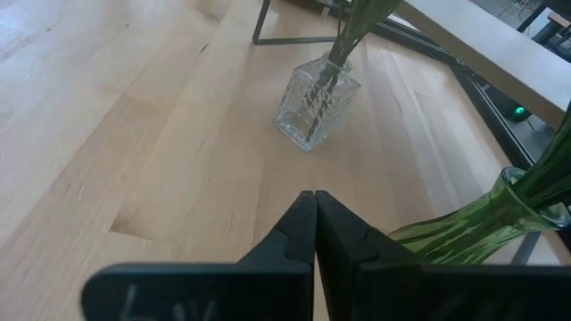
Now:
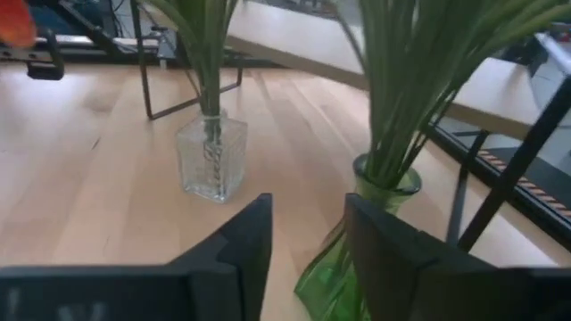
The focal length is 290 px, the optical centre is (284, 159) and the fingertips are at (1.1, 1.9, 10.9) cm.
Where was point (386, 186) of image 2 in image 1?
[532, 208]
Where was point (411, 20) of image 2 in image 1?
out of view
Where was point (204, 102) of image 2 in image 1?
[338, 49]
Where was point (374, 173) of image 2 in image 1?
[529, 193]
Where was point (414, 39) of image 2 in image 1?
out of view
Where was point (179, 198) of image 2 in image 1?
[268, 130]
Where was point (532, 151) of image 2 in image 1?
out of view
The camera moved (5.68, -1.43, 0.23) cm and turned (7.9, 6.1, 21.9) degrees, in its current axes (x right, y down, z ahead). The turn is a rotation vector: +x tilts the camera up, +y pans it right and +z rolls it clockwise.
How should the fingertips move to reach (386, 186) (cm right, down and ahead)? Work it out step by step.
In image 1: (532, 208)
Lens distortion: small
Corrected for the turn = (532, 208) rotated by (-7.9, -6.1, -21.9) degrees = (493, 158)
Parallax in x = 493 − 386 = 107 px
Pixels from centre = 493 − 284 = 209 px
Depth = (focal length × move right − pixels from centre × move ahead) ÷ parallax = (290 × 5.68 − 209 × 0.23) ÷ 107 = (1647.2 − 48.07) ÷ 107 = 1599.13 ÷ 107 = 14.9 cm
Right of the camera = (x − centre x) × depth ÷ focal length = (386 − 284) × 14.9 ÷ 290 = 5.2 cm
Down from the camera = (y − centre y) × depth ÷ focal length = (186 − 159) × 14.9 ÷ 290 = 1.4 cm
From the fingertips = (right, down, depth) − fingertips = (5.2, 1.4, 14.9) − (1.1, 1.9, 10.9) = (4.1, -0.5, 4.0) cm
Between the fingers? no
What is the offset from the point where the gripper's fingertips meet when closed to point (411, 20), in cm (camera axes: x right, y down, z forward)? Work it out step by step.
In image 1: out of view, so can't triangulate
Depth ≈ 10.9 cm
Right of the camera = (x − centre x) × depth ÷ focal length = (411 − 284) × 10.9 ÷ 290 = 4.8 cm
Down from the camera = (y − centre y) × depth ÷ focal length = (20 − 159) × 10.9 ÷ 290 = -5.2 cm
From the fingertips = (right, down, depth) − fingertips = (4.8, -5.2, 10.9) − (1.1, 1.9, 10.9) = (3.7, -7.1, 0.0) cm
Between the fingers? no
